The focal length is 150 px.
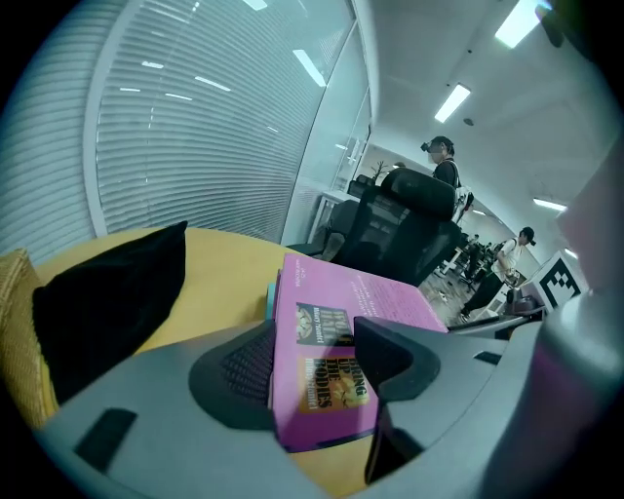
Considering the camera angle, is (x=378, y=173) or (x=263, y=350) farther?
(x=378, y=173)

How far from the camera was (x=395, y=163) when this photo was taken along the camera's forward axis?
319.7cm

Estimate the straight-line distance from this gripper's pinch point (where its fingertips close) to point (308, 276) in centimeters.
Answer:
3.5

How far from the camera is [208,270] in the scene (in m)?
0.249

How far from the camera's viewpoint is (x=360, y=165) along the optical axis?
3592 mm

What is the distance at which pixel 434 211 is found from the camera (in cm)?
52.4

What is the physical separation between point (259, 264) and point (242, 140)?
0.530 meters

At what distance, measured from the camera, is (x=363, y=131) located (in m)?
2.249

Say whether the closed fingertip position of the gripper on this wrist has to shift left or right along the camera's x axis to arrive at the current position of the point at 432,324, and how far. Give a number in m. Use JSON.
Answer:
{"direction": "right", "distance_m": 0.128}

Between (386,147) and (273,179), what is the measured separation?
3828 millimetres

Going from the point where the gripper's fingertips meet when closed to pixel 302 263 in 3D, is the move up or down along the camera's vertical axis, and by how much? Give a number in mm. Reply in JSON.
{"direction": "up", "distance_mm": 41}

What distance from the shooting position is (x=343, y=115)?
1185 millimetres

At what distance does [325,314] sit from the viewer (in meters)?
0.104

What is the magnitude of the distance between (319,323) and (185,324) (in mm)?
197

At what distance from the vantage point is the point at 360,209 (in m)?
0.737

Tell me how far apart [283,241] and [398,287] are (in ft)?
4.192

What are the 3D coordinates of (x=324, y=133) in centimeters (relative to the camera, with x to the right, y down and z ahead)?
(9.1, -98.1, 104.5)

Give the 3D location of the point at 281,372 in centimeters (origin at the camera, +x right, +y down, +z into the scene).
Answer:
(-1.8, 7.0, 6.8)

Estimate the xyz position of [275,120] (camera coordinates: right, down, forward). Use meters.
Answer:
(-0.183, -0.625, 0.563)

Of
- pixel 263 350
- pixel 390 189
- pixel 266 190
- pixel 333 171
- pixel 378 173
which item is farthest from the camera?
pixel 378 173

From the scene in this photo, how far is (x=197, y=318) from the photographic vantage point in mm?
169

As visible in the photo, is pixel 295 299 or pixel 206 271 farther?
pixel 206 271

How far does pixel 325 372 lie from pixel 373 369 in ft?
0.095

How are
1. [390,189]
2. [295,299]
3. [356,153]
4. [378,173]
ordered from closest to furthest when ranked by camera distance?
[295,299], [390,189], [356,153], [378,173]

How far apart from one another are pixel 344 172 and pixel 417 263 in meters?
2.291

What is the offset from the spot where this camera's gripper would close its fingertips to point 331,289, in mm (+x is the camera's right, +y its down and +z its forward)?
(7, -20, 9)
